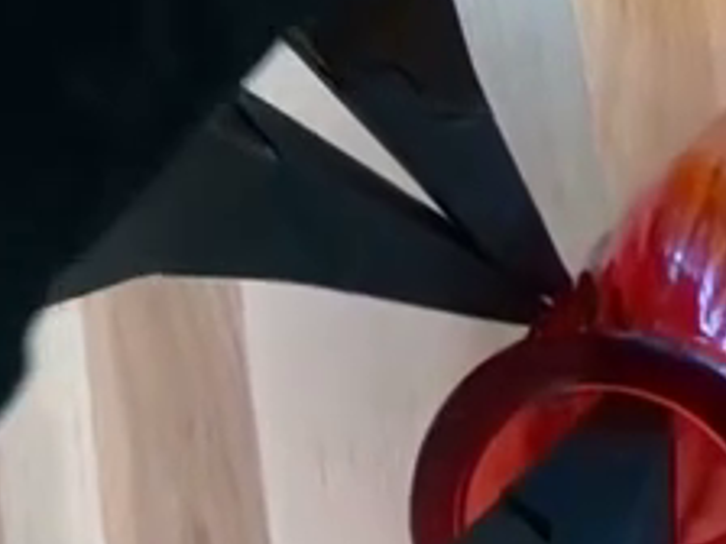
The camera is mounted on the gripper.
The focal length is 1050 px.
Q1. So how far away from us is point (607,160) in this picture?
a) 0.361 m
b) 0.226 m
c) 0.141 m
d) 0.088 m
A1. b)

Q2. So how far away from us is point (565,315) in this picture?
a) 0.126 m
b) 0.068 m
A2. a)

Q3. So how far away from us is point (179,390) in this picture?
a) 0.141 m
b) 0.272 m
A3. b)

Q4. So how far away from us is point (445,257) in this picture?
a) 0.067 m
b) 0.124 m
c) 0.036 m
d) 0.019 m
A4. b)

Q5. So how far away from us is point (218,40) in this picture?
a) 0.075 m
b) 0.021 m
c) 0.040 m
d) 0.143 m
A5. c)

